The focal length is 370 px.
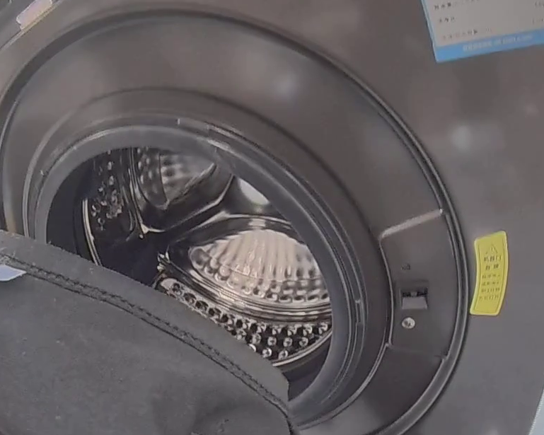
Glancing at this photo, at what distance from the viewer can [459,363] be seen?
246 mm

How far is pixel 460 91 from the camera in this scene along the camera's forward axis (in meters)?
0.181

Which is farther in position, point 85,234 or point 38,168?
point 85,234

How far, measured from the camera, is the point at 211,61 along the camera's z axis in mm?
210

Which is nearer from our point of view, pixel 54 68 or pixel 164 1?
pixel 164 1

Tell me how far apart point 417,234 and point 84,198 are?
1.056ft

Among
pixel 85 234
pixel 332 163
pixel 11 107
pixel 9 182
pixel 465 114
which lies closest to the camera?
pixel 465 114

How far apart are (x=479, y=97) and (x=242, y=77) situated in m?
0.128

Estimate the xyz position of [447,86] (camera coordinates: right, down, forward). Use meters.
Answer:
(0.090, -0.065, 0.181)

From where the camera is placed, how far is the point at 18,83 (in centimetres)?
24.2

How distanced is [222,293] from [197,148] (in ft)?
1.327

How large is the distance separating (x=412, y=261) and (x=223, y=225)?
1.375 ft

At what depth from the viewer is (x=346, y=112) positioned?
0.204 m

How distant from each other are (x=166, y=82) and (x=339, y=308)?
19.2cm

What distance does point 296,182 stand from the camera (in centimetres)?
23.0

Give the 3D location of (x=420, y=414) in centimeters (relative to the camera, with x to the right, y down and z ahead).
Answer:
(12.6, 15.2, 27.4)

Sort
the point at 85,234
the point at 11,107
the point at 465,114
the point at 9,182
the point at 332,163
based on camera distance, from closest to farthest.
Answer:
the point at 465,114 → the point at 332,163 → the point at 11,107 → the point at 9,182 → the point at 85,234

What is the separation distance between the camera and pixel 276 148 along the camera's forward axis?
8.97 inches

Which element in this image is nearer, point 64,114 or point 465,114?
point 465,114

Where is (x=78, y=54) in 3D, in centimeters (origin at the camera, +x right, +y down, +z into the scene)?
(-12.9, -11.9, 22.2)

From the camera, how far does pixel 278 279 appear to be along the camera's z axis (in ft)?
1.931

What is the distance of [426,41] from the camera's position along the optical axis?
17.5 cm

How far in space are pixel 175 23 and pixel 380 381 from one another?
290 mm
